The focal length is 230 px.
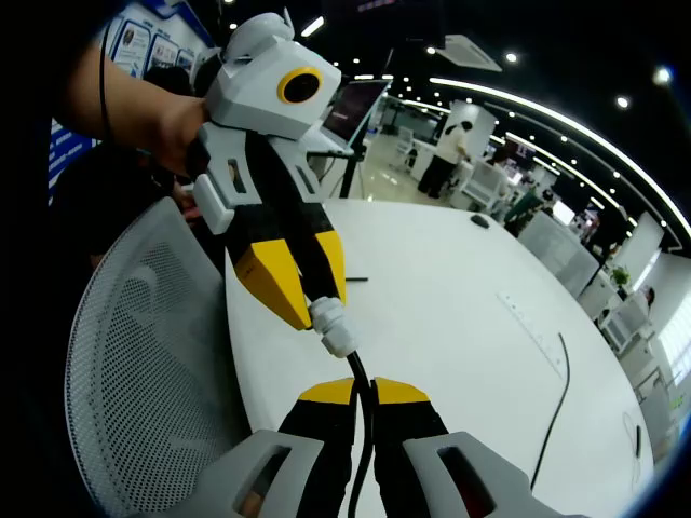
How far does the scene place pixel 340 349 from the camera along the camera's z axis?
0.107 meters

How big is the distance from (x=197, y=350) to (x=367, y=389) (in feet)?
0.698

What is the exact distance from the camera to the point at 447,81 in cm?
375.6

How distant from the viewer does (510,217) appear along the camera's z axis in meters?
2.288

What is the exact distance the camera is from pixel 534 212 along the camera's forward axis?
1.914 meters

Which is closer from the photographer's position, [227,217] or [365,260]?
[227,217]

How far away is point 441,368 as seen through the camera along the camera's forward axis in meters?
0.308

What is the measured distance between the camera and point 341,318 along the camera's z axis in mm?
110

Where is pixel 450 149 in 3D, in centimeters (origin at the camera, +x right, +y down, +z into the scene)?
(147.7, -184.3, 298.2)

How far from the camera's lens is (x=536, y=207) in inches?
75.16

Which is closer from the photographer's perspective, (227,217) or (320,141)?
(227,217)

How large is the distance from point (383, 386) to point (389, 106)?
6.401 m

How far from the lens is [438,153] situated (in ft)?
10.290

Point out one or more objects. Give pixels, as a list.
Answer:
- thin black cable (367, 427)
- grey mesh chair (140, 356)

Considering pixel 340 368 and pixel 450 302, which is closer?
pixel 340 368

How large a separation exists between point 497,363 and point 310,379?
330 mm

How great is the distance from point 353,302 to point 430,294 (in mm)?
169

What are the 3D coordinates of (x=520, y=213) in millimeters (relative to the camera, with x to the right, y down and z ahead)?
(1939, -645, 2111)
